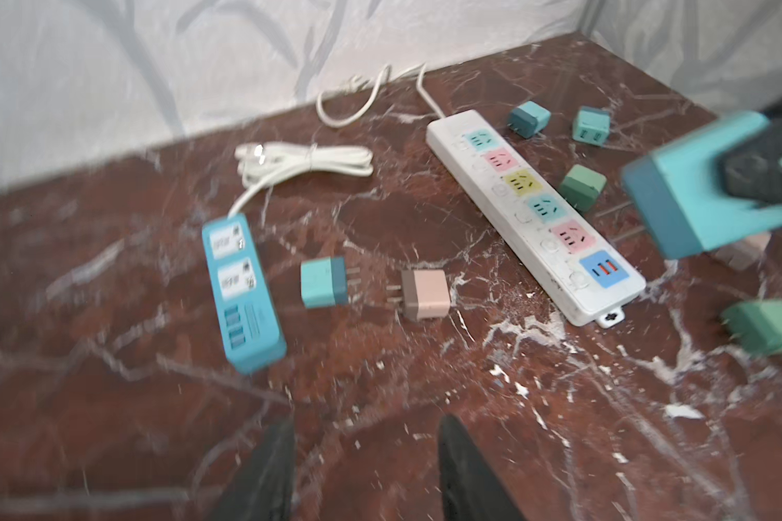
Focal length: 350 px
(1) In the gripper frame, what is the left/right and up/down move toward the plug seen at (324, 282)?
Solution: Left 38 mm, down 108 mm
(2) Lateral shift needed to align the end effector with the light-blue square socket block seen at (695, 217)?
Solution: Right 132 mm
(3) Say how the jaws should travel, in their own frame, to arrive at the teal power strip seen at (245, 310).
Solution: Left 111 mm, down 119 mm, forward 207 mm
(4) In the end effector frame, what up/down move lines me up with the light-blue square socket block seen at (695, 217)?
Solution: Up 32 mm
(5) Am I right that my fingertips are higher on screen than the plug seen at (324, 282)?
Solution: No
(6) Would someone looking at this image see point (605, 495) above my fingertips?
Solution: No
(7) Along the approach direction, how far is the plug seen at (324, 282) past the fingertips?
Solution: 233 mm
